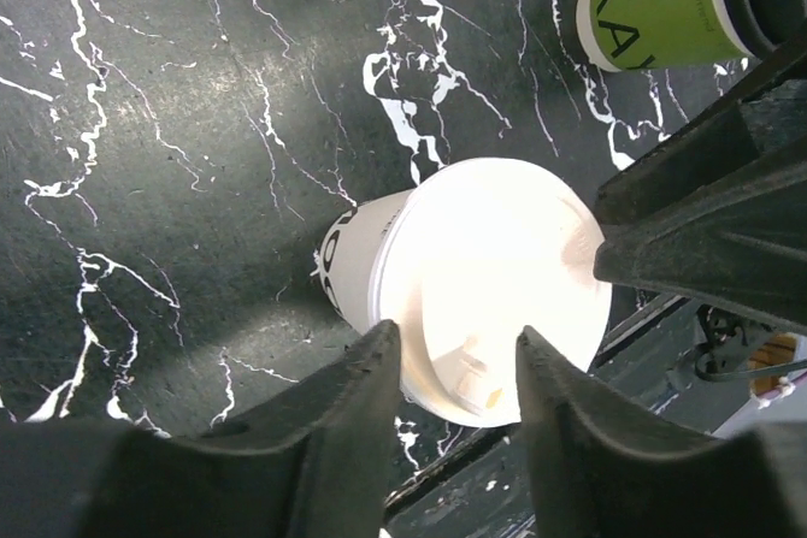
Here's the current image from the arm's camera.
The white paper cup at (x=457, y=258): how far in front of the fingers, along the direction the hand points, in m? Around 0.019 m to go.
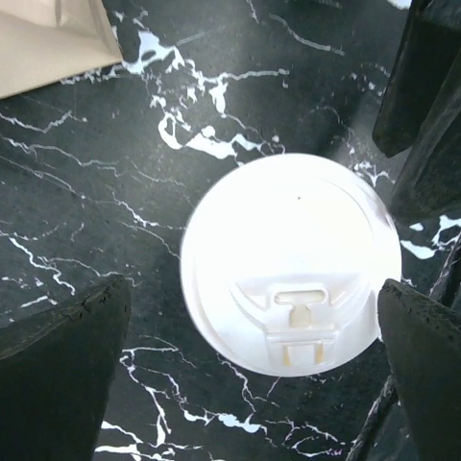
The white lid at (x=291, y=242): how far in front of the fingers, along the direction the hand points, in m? Around 0.015 m to go.
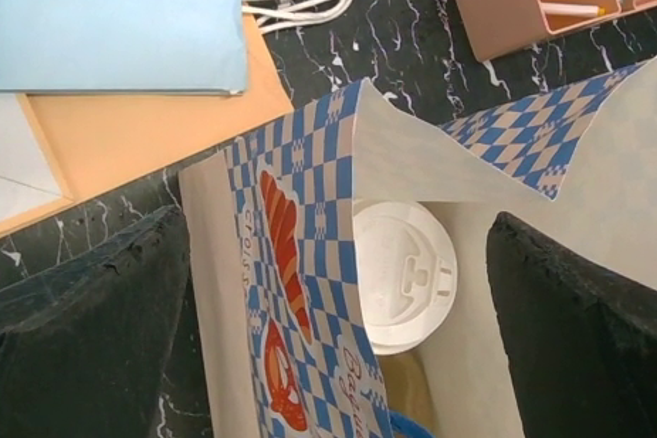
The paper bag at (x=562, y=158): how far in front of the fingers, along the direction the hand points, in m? Around 0.046 m to go.
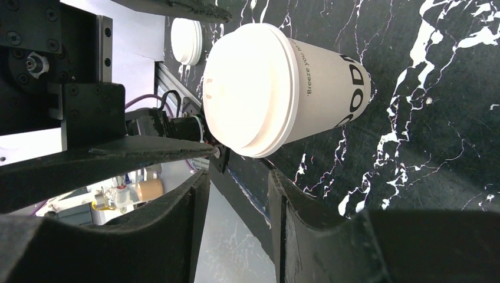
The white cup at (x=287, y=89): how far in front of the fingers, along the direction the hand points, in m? Around 0.035 m to go.
